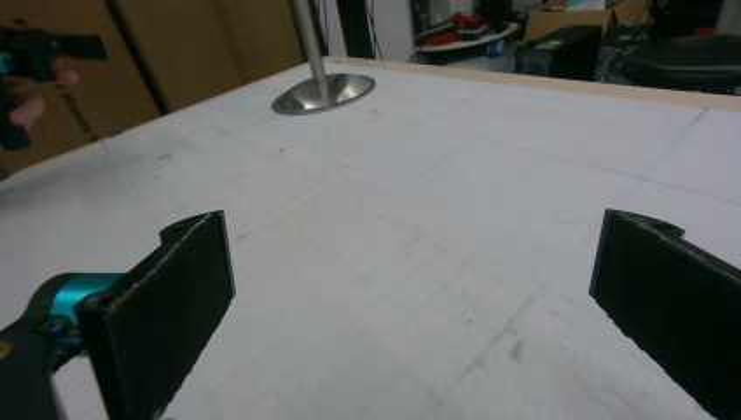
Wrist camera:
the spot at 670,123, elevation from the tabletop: 0 inches.
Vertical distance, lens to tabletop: 6 inches.
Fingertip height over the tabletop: 3 inches.
